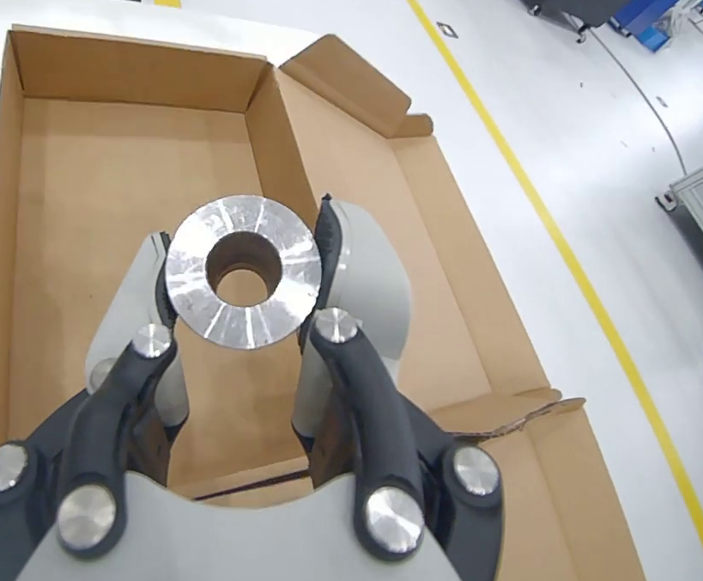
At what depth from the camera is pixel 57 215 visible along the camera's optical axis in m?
0.267

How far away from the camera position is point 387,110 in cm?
46.5

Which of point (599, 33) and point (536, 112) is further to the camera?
point (599, 33)

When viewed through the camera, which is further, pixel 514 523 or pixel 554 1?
pixel 554 1

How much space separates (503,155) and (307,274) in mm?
1945

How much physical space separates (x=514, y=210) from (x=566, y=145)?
825 mm

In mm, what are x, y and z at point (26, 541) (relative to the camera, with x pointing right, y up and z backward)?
(-49, -39, -57)

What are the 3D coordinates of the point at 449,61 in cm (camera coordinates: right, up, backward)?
(48.0, 110.4, -197.8)

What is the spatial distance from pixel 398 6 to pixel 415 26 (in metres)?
0.146

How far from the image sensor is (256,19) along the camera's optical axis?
4.594 ft

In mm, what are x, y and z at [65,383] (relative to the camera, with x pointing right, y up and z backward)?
(-182, -63, -240)

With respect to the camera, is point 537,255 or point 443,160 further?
point 537,255

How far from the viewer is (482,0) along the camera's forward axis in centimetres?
260.6

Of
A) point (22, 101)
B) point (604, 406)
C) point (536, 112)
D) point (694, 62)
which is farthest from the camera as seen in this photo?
point (694, 62)

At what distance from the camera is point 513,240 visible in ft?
5.309

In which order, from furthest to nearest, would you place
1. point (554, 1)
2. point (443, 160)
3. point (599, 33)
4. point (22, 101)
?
1. point (599, 33)
2. point (554, 1)
3. point (443, 160)
4. point (22, 101)

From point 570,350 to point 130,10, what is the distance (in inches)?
62.18

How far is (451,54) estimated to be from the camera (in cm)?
202.4

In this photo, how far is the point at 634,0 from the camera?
360.6cm

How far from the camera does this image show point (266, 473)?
0.745 feet

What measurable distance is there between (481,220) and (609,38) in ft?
11.414

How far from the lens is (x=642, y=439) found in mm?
1569

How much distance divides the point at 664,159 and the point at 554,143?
1.359 metres
